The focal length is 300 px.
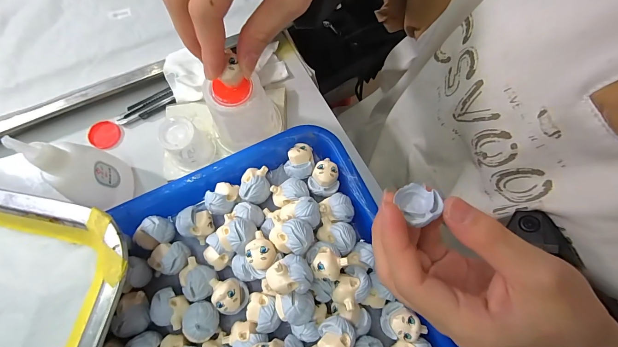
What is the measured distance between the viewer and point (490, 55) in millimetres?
207

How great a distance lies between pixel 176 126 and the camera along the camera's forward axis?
0.735 feet

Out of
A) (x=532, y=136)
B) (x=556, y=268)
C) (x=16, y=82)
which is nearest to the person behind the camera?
(x=556, y=268)

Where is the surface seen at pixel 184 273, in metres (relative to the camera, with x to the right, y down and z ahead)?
(-0.088, 0.071, 0.212)

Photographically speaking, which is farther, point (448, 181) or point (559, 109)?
point (448, 181)

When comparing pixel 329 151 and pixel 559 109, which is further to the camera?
pixel 329 151

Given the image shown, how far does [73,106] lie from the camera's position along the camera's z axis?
258 mm

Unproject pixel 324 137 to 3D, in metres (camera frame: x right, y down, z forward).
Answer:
(0.013, -0.029, 0.242)

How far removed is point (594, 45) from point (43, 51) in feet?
1.399

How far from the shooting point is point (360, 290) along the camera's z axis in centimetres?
19.2

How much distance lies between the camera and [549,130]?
7.09 inches

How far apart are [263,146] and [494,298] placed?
17.6 centimetres

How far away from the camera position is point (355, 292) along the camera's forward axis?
192mm

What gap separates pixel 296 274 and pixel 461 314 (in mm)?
88

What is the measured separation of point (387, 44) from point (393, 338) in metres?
0.440

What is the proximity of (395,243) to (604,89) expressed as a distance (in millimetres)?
133

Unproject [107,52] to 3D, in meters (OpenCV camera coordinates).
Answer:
(-0.195, -0.118, 0.290)

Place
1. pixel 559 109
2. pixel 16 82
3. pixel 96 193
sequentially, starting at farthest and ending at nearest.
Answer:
pixel 16 82 > pixel 96 193 > pixel 559 109

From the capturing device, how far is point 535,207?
0.199 metres

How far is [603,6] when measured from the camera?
5.94 inches

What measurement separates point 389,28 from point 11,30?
1.315 feet

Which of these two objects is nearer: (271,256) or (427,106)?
(271,256)

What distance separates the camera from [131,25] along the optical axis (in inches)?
11.76
